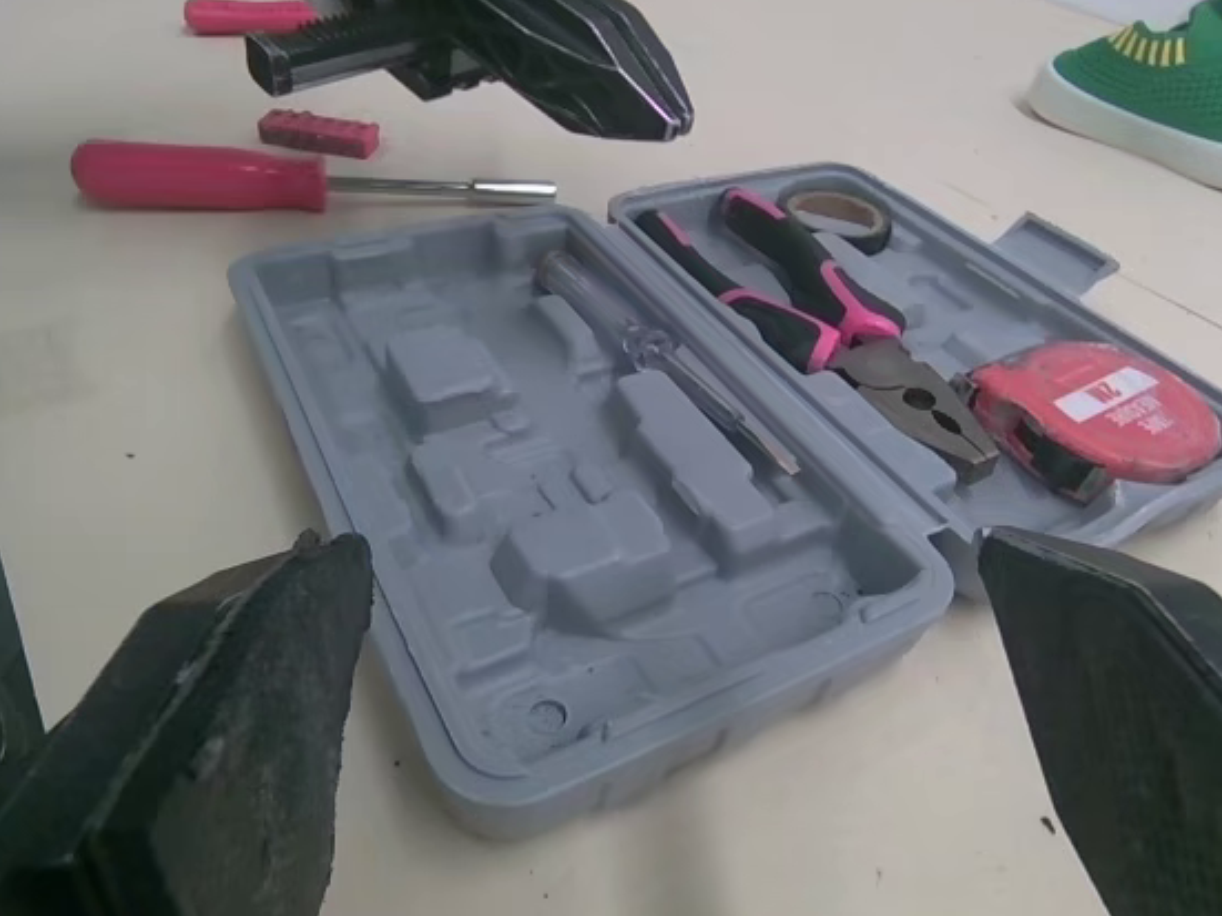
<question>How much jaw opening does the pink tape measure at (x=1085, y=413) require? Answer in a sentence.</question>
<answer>For the pink tape measure at (x=1085, y=413), the width is 2.4 inches.</answer>
